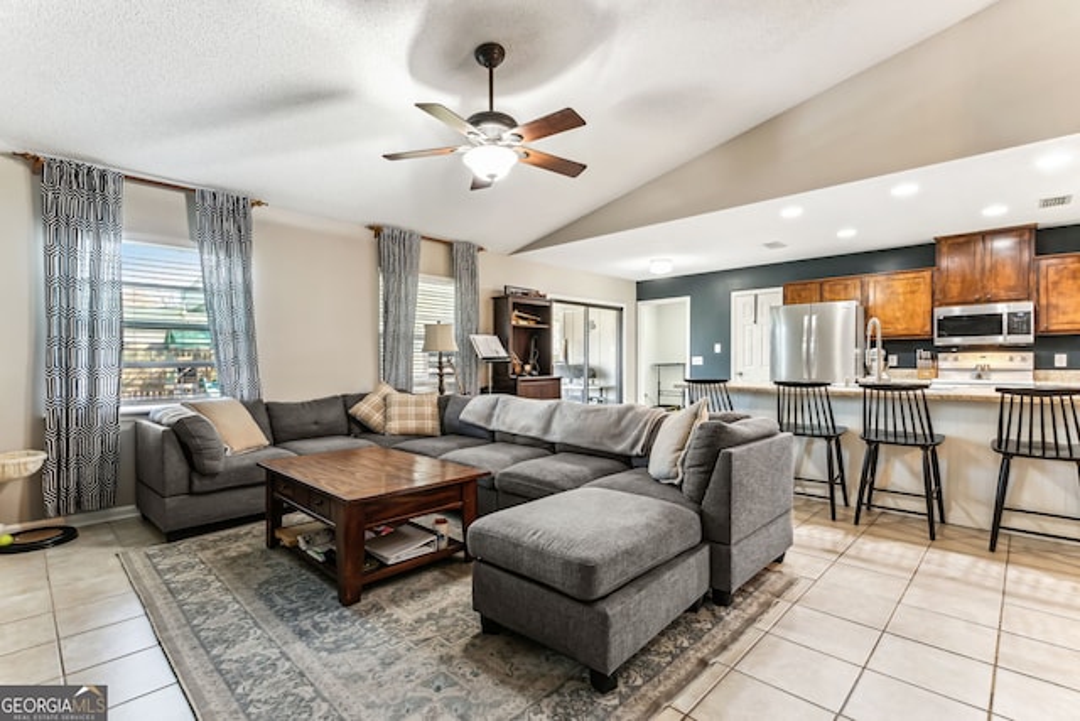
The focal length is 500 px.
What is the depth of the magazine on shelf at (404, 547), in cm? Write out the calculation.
Opposite edges: (368, 554), (433, 533)
Actual span: about 36.2 cm
Apparent span = sqrt((433 - 368)^2 + (554 - 533)^2) = 68 px
Distance = focal length * actual span / apparent span = 500 * 36.2 / 68 = 266.2 cm
